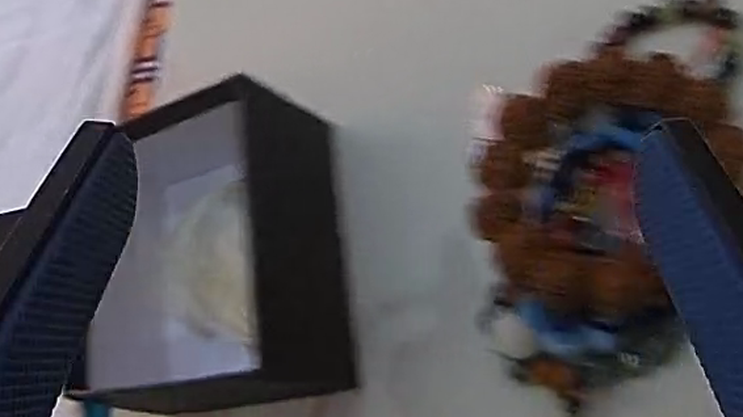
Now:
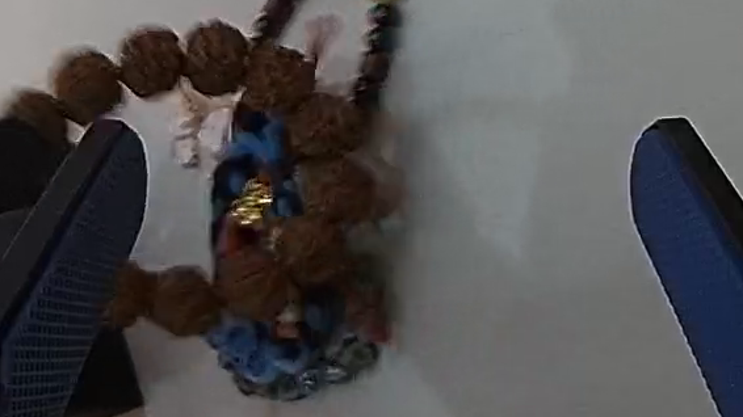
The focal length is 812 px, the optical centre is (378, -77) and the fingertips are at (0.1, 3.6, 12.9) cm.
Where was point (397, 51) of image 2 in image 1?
[733, 98]
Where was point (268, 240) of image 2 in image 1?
[596, 237]
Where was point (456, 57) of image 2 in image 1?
out of view
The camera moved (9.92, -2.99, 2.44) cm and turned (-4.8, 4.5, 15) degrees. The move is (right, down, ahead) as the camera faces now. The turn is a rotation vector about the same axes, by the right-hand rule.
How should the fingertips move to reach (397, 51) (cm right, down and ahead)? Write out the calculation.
Same point in image 1: (733, 98)
Lens distortion: too large to triangulate
Depth ≈ 22.7 cm
Right of the camera = (x - centre x) * depth / focal length = (397 - 378) * 22.7 / 812 = 0.5 cm
Down from the camera = (y - centre y) * depth / focal length = (51 - (-77)) * 22.7 / 812 = 3.6 cm
From the fingertips = (right, down, depth) - fingertips = (0.5, 3.6, 22.7) - (0.1, 3.6, 12.9) = (0.4, 0.0, 9.8) cm
Between the fingers? no
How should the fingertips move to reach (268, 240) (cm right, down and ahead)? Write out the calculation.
Same point in image 1: (596, 237)
Lens distortion: too large to triangulate
Depth ≈ 19.3 cm
Right of the camera ≈ -2.8 cm
Down from the camera ≈ 8.0 cm
From the fingertips = (right, down, depth) - fingertips = (-2.8, 8.0, 19.3) - (0.1, 3.6, 12.9) = (-2.9, 4.4, 6.4) cm
Between the fingers? no
